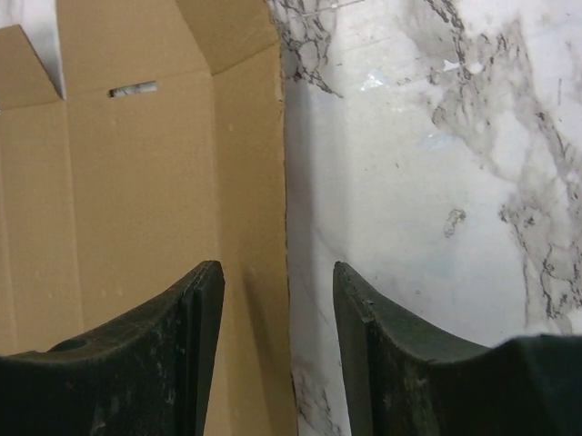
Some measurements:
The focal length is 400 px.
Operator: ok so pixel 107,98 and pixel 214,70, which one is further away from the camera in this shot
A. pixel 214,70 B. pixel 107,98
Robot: B. pixel 107,98
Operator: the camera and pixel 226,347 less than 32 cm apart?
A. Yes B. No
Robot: A. Yes
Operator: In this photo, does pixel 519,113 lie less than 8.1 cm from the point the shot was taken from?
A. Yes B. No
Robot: B. No
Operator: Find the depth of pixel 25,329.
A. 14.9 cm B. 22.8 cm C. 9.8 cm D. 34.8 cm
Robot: B. 22.8 cm
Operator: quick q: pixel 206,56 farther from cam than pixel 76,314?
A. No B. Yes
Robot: A. No
